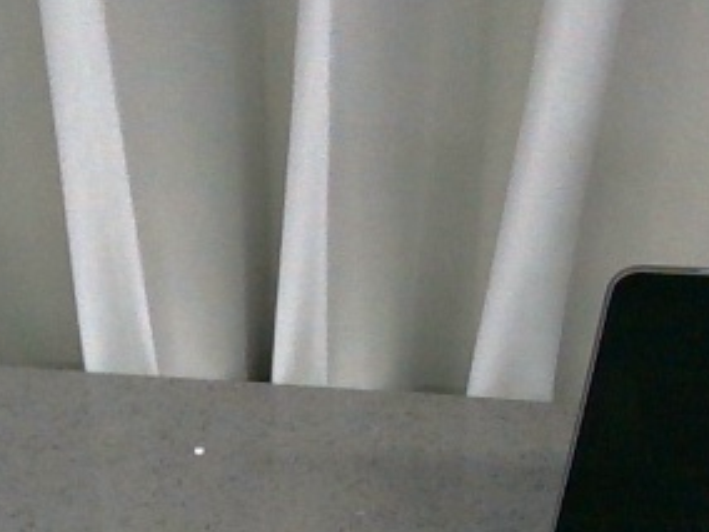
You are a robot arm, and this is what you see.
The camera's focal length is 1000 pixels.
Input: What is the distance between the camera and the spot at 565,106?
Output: Roughly 0.549 metres.
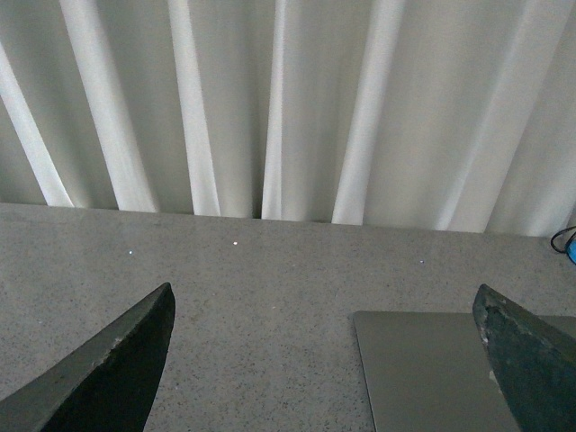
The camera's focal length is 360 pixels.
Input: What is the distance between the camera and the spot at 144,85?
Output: Roughly 0.560 metres.
